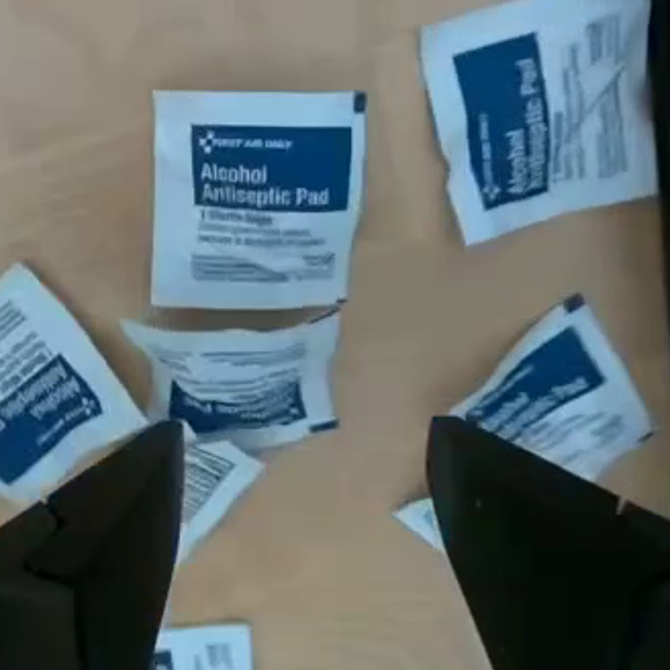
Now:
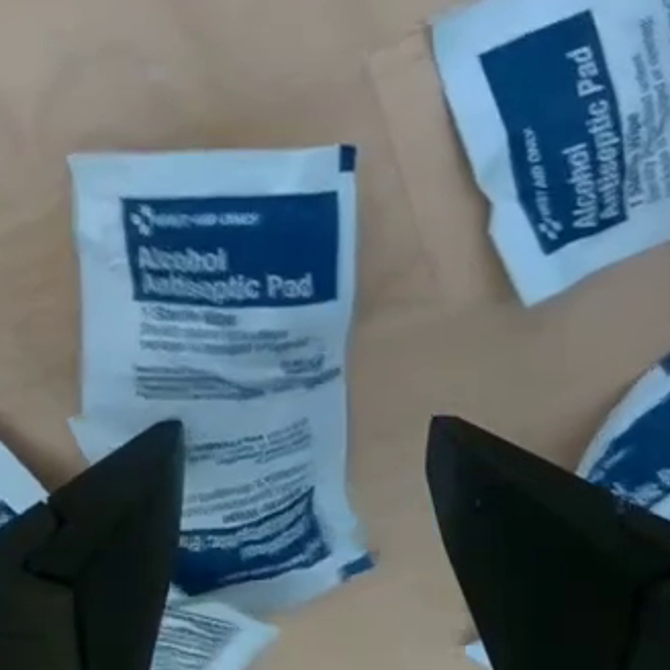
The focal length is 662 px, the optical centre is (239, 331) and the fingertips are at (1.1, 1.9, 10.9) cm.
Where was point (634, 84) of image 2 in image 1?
[561, 91]
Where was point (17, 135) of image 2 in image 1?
[112, 72]
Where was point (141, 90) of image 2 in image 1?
[205, 49]
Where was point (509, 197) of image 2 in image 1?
[464, 163]
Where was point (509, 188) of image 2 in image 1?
[465, 157]
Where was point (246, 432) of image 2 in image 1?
[271, 307]
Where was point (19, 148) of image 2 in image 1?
[113, 81]
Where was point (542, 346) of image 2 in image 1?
[476, 279]
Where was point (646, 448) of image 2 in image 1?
[547, 367]
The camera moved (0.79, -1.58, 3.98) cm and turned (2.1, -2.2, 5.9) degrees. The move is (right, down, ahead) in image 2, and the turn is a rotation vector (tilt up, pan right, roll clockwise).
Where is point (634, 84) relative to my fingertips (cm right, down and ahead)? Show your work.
Match in image 1: (561, 91)
Lens distortion: small
With the camera's turn undone = (561, 91) rotated by (-2.1, 2.2, -5.9) degrees = (563, 81)
Shift in x = 563 - 634 = -71 px
Pixels from centre = 563 - 239 = 324 px
Depth = (focal length · move right - pixels from centre · move ahead) / shift = (662 · 0.79 - 324 · 3.98) / (-71) = (522.98 - 1289.52) / (-71) = -766.54 / (-71) = 10.8 cm
Right of the camera = (x - centre x) · depth / focal length = (634 - 239) · 10.8 / 662 = 6.4 cm
Down from the camera = (y - centre y) · depth / focal length = (84 - 331) · 10.8 / 662 = -4.0 cm
From the fingertips = (right, down, depth) - fingertips = (6.4, -4.0, 10.8) - (1.1, 1.9, 10.9) = (5.3, -5.9, -0.1) cm
Between the fingers? no
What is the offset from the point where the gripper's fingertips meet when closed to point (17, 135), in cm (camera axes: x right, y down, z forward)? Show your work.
Match in image 1: (112, 72)
Lens distortion: small
With the camera's turn undone = (112, 72) rotated by (-2.1, 2.2, -5.9) degrees = (115, 114)
Shift in x = 115 - 17 = 98 px
Pixels from centre = 115 - 239 = -124 px
Depth = (focal length · move right - pixels from centre · move ahead) / shift = (662 · 0.79 - (-124) · 3.98) / 98 = (522.98 - (-493.52)) / 98 = 1016.5 / 98 = 10.4 cm
Right of the camera = (x - centre x) · depth / focal length = (17 - 239) · 10.4 / 662 = -3.5 cm
Down from the camera = (y - centre y) · depth / focal length = (135 - 331) · 10.4 / 662 = -3.1 cm
From the fingertips = (right, down, depth) - fingertips = (-3.5, -3.1, 10.4) - (1.1, 1.9, 10.9) = (-4.6, -5.0, -0.5) cm
Between the fingers? no
